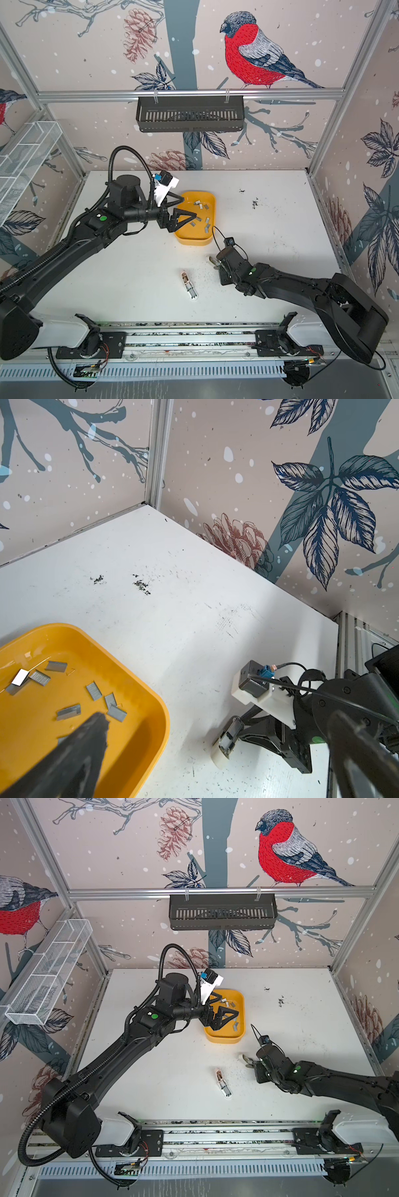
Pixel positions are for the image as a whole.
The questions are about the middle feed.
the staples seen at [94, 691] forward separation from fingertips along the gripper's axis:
19 cm
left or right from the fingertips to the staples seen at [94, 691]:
Left
